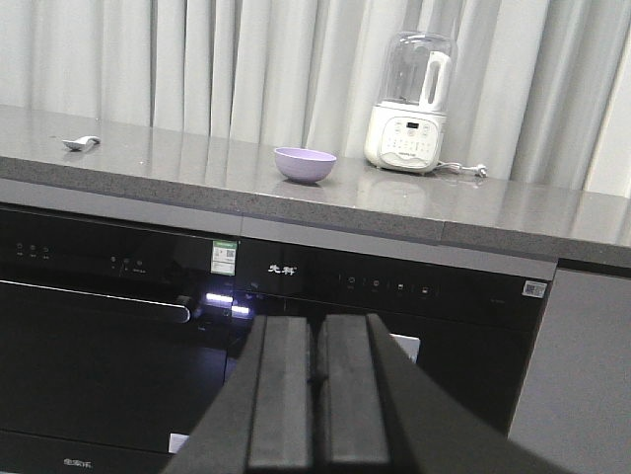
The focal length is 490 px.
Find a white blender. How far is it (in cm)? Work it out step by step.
Pixel: (406, 128)
Edge pixels: (398, 169), (423, 32)
Apparent size = √((423 - 398)² + (169 - 32)²) = 139 px
Physical size ≈ 36.4 cm
Distance from the camera = focal length × physical size / apparent size = 490 × 36.4 / 139 = 128.3 cm
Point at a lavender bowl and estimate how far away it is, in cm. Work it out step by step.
Pixel: (303, 165)
Edge pixels: (276, 163), (332, 167)
Apparent size = √((332 - 276)² + (167 - 163)²) = 56 px
Physical size ≈ 11.6 cm
Distance from the camera = focal length × physical size / apparent size = 490 × 11.6 / 56 = 101.5 cm
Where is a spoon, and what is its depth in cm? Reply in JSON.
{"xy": [80, 143], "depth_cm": 101.1}
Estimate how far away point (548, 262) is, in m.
0.916
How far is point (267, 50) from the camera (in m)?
1.441
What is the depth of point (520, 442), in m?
1.009
